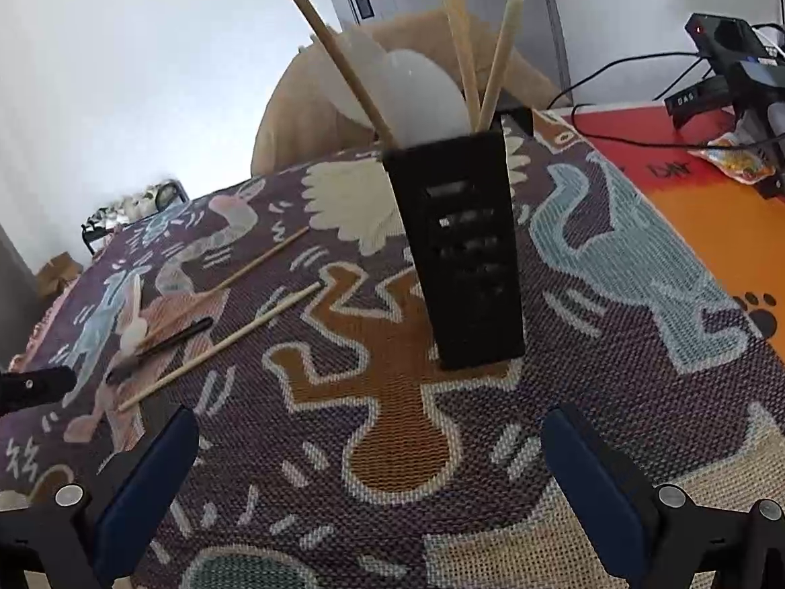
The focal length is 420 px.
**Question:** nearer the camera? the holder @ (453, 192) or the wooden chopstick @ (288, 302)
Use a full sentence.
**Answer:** Of the wooden chopstick @ (288, 302) and the holder @ (453, 192), the one nearer the lens is the holder.

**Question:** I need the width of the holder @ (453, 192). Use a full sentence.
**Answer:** The width of the holder @ (453, 192) is 4.4 centimetres.

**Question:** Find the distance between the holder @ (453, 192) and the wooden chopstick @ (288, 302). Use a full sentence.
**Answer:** The real-world distance between the holder @ (453, 192) and the wooden chopstick @ (288, 302) is approximately 18.1 centimetres.

